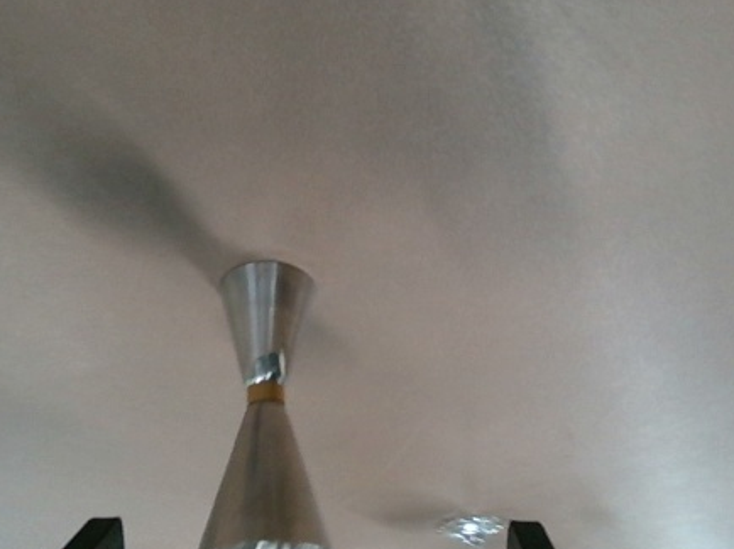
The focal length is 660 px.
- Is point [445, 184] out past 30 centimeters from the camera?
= no
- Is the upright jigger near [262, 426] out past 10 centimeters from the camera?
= yes
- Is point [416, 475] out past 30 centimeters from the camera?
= yes
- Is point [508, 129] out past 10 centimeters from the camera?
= yes
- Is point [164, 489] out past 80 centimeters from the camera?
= no
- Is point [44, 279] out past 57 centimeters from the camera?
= no
